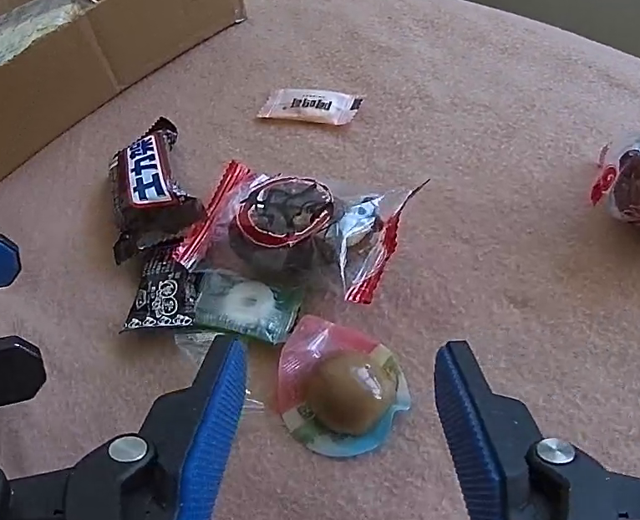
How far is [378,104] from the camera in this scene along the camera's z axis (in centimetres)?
23.6

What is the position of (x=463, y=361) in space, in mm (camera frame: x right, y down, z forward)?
(30, 22, 104)

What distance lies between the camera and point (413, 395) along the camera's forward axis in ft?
0.517

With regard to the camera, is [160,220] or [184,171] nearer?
[160,220]

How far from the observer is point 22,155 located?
25.8cm

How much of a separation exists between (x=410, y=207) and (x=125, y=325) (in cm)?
11.7

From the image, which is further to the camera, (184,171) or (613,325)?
(184,171)

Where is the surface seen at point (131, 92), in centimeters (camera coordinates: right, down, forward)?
(-11.3, -9.8, 28.1)

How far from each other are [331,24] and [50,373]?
0.778 feet

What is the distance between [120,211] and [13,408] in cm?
9.2

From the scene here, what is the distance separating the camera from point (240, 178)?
0.206 meters

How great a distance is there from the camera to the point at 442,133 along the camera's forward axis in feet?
0.716

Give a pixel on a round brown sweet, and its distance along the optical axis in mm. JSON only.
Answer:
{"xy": [349, 394], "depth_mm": 149}

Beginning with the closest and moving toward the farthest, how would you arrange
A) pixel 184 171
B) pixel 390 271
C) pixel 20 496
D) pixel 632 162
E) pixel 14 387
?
pixel 20 496 → pixel 14 387 → pixel 632 162 → pixel 390 271 → pixel 184 171

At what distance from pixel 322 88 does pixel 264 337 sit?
0.138 metres

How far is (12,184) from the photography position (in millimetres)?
253

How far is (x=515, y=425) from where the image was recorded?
3.33 inches

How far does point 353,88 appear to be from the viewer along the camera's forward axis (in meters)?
0.246
